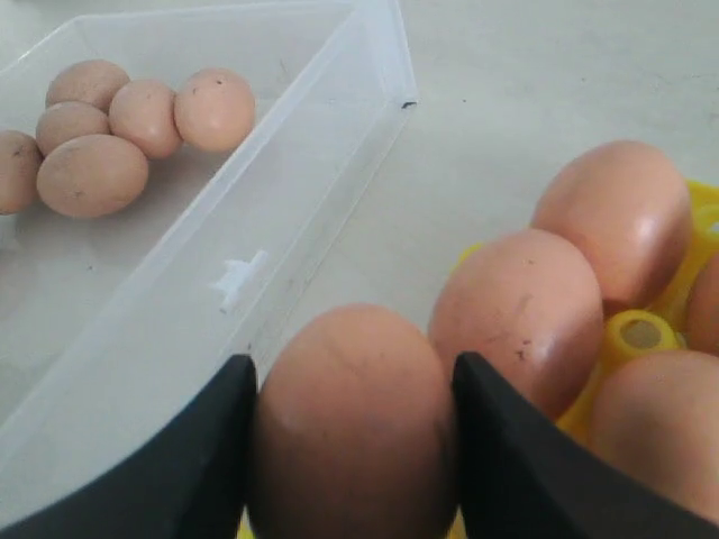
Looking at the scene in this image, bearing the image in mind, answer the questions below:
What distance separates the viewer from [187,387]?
22.4cm

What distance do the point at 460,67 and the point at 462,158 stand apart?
3.47 inches

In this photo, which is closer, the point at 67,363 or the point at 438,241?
the point at 67,363

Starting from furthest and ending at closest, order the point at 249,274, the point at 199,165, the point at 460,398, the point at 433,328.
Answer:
the point at 199,165 → the point at 249,274 → the point at 433,328 → the point at 460,398

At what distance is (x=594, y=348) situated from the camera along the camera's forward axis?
137 mm

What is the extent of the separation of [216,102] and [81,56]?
15.1 cm

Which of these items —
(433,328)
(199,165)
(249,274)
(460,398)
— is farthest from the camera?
(199,165)

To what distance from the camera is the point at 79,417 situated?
0.597ft

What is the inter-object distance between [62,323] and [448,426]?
235mm

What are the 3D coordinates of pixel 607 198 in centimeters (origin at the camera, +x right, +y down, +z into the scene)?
(6.9, -1.3, 15.4)

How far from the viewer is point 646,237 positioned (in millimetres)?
151

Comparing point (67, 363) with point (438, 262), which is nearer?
point (67, 363)

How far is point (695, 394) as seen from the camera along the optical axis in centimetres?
10.9

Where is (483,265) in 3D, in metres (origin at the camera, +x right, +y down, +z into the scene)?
(0.033, 0.005, 0.145)

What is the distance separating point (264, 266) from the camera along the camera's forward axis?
24.3cm

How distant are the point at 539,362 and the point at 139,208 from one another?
0.856 feet

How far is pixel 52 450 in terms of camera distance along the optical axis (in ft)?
0.581

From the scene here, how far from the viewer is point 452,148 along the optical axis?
0.295 m

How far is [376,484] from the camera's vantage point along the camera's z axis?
8.8cm

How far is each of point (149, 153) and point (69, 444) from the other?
177 millimetres

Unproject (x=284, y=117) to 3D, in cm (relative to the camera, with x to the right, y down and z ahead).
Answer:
(-3.0, -5.3, 22.9)

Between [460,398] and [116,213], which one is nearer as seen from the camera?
[460,398]

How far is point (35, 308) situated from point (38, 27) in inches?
17.27
